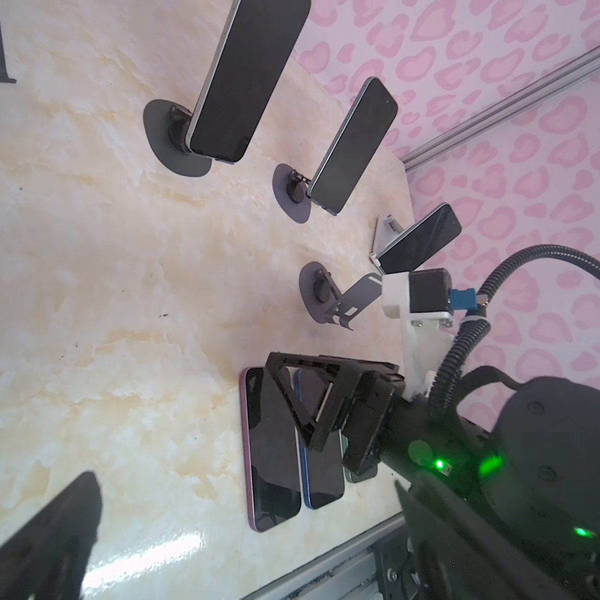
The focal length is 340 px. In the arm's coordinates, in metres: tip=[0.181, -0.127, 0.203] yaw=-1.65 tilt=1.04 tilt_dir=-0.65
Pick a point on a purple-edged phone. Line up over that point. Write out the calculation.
Purple-edged phone: pixel (273, 484)
Spot straight below the gripper: (53, 458)
Gap right in the image ≈ 0.209 m
Gap up in the image ≈ -0.034 m
Image right, in the arm's axes = (cos(yaw), sin(yaw)) = (cos(-1.65), sin(-1.65)) = (-0.079, -0.997)
Image up, in the arm's axes = (-sin(yaw), cos(yaw)) = (0.997, -0.079)
Move = gap right * image right + gap up * image up = 0.209 * (-0.079, -0.997) + (-0.034) * (0.997, -0.079) = (-0.050, -0.206) m
Target = tip + move = (0.181, -0.127) + (-0.050, -0.206) = (0.131, -0.333) m
Length of the move = sqrt((-0.050)^2 + (-0.206)^2) = 0.212 m
Lined up to begin with (within 0.02 m)? 0.212 >= 0.02, so no
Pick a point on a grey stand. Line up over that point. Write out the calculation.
Grey stand: pixel (313, 276)
Spot straight below the gripper: (53, 458)
Gap right in the image ≈ 0.298 m
Gap up in the image ≈ 0.210 m
Image right, in the arm's axes = (cos(yaw), sin(yaw)) = (cos(-1.65), sin(-1.65)) = (-0.079, -0.997)
Image up, in the arm's axes = (-sin(yaw), cos(yaw)) = (0.997, -0.079)
Move = gap right * image right + gap up * image up = 0.298 * (-0.079, -0.997) + 0.210 * (0.997, -0.079) = (0.186, -0.314) m
Target = tip + move = (0.181, -0.127) + (0.186, -0.314) = (0.367, -0.441) m
Length of the move = sqrt(0.186^2 + (-0.314)^2) = 0.365 m
Lined up to begin with (within 0.02 m)? 0.365 >= 0.02, so no
